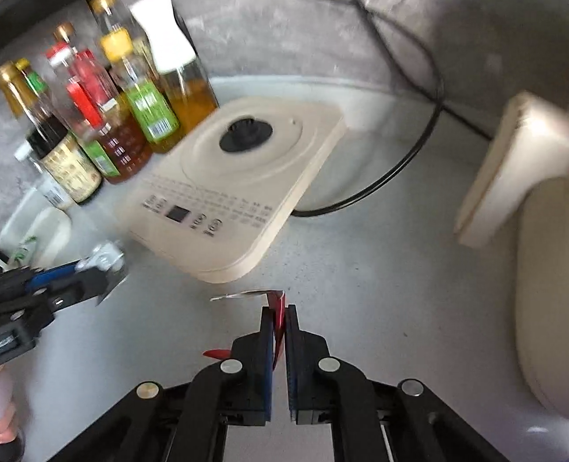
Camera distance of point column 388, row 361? 0.146 m
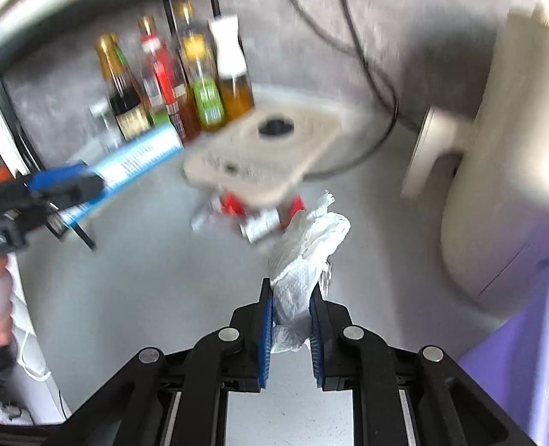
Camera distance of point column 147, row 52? 0.324 m
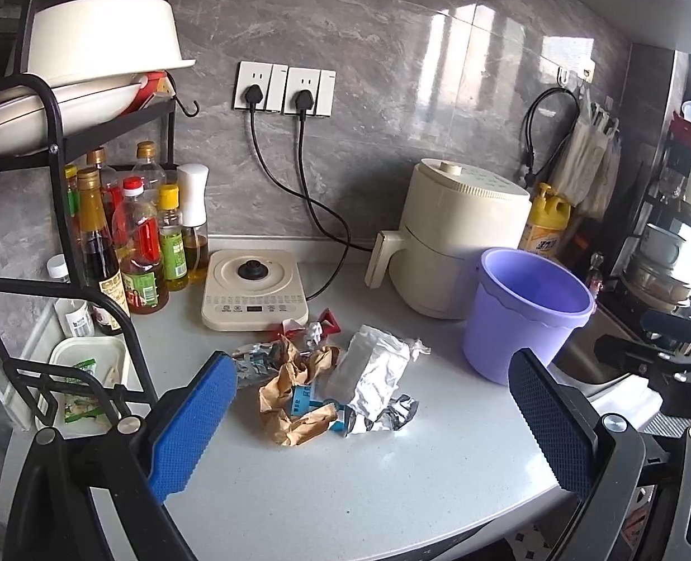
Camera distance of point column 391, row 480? 0.341 m
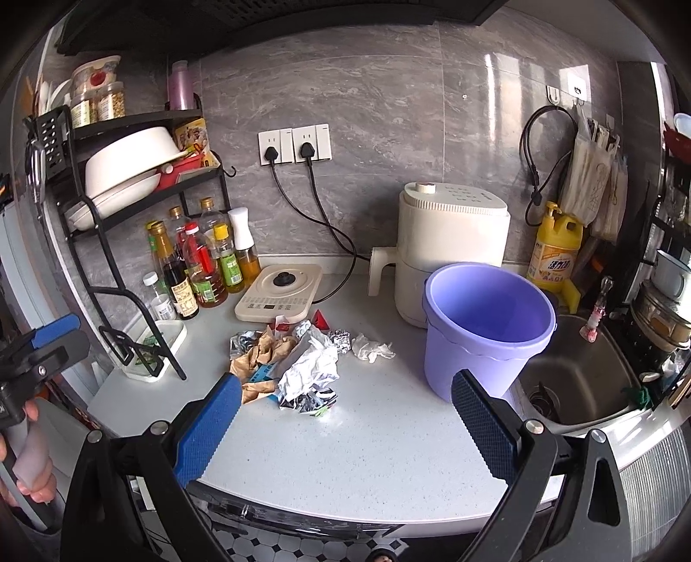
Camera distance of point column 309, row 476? 0.292 m
